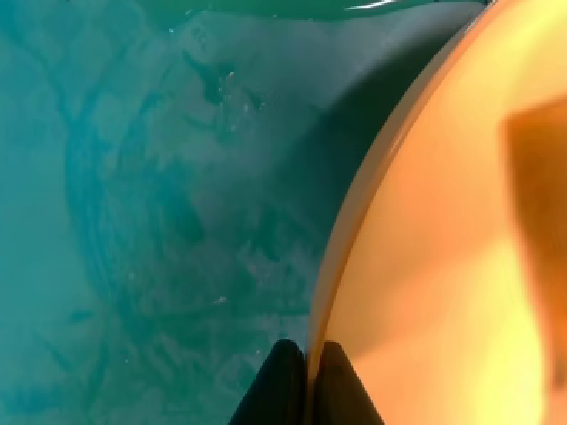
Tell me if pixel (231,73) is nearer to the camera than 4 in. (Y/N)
N

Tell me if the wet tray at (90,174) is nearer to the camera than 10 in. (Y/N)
Y

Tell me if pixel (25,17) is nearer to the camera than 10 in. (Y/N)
Y

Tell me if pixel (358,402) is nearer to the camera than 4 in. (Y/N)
Y

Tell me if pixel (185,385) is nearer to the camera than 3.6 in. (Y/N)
N

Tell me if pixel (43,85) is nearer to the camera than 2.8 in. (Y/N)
N

